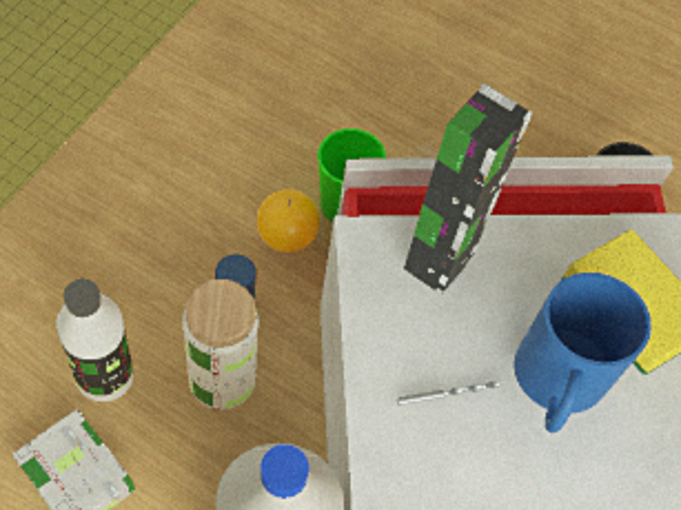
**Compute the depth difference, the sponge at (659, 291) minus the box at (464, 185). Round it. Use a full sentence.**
The depth gap between the box at (464, 185) and the farther sponge at (659, 291) is 12 cm.

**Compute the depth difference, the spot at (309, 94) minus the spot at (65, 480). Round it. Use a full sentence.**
The depth gap between the spot at (65, 480) and the farther spot at (309, 94) is 27 cm.

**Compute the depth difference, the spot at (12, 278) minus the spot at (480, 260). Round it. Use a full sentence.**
The depth gap between the spot at (480, 260) and the farther spot at (12, 278) is 14 cm.

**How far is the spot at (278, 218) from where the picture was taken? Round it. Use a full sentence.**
Relative to the camera, the spot at (278, 218) sits at a depth of 102 cm.

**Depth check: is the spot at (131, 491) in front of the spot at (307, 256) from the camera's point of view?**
Yes.

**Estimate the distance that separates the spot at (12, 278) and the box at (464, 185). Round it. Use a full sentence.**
A string stretched from the spot at (12, 278) to the box at (464, 185) would measure 51 cm.

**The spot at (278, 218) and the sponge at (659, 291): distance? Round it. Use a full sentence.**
The estimated distance from the sponge at (659, 291) to the spot at (278, 218) is 36 cm.

